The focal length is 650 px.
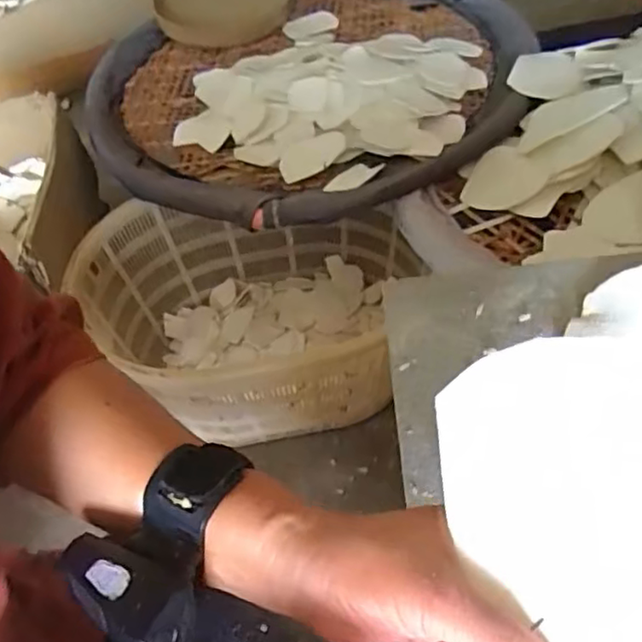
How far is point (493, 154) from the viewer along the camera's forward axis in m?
1.067

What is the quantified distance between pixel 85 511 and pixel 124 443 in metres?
0.043

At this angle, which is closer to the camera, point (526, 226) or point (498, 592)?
point (498, 592)

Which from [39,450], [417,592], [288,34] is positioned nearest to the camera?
[417,592]

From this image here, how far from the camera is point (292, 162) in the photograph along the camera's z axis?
113.5cm

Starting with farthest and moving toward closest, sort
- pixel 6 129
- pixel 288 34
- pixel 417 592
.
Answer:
pixel 288 34 > pixel 6 129 > pixel 417 592

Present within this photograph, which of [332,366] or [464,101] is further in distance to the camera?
[464,101]

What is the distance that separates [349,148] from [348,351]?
403 mm

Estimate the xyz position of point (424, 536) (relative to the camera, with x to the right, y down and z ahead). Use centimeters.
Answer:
(4.4, 9.1, 26.5)

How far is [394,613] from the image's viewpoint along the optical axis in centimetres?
24.5

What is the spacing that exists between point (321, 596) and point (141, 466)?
0.108 m

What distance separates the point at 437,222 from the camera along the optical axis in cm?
101.3

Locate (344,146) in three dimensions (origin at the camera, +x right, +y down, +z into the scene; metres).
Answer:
(0.043, -0.295, 1.124)

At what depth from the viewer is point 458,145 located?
1.080m

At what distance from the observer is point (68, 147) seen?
1.377 metres

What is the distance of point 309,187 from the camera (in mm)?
1102

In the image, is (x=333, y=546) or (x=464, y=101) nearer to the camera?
(x=333, y=546)

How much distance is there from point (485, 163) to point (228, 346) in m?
0.560

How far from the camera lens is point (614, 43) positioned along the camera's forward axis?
1.201 m

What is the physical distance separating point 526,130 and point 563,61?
0.214m

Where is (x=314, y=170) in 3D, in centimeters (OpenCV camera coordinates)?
(-0.9, -25.2, 111.4)

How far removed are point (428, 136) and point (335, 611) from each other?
3.157ft

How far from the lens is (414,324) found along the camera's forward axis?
50.8 centimetres
